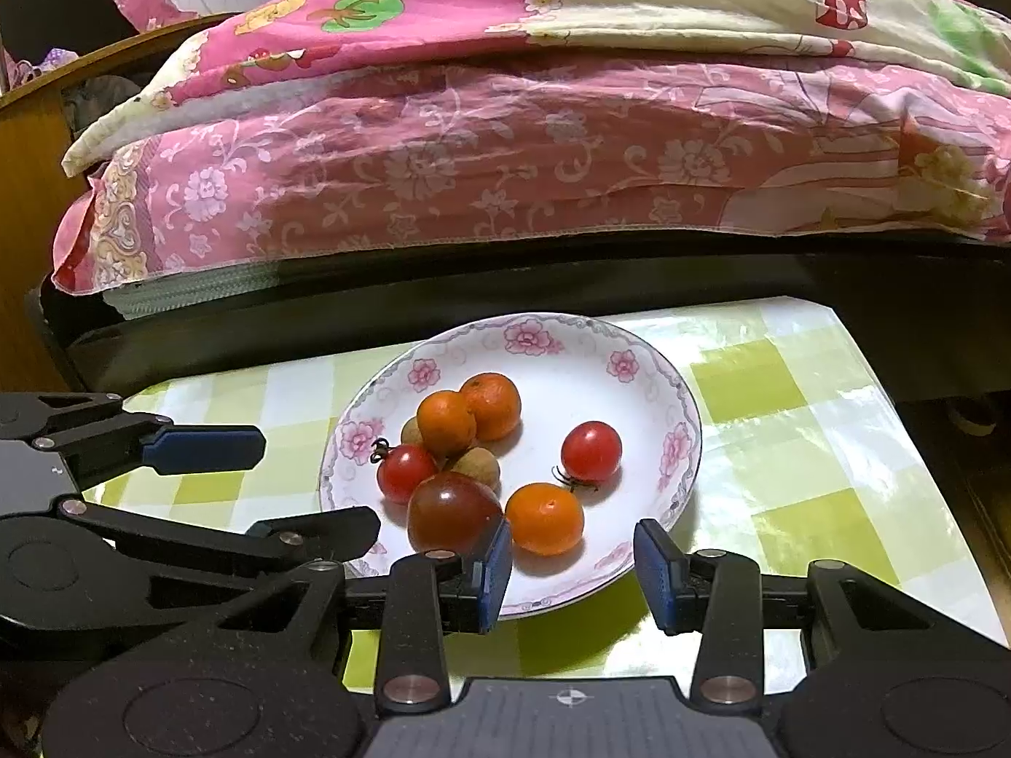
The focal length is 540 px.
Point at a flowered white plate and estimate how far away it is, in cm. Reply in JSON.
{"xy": [572, 368], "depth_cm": 30.2}
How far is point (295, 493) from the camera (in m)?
0.275
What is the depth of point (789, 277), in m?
0.334
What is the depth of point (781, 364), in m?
0.300
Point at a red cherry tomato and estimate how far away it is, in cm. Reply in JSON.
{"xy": [593, 446], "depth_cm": 24.4}
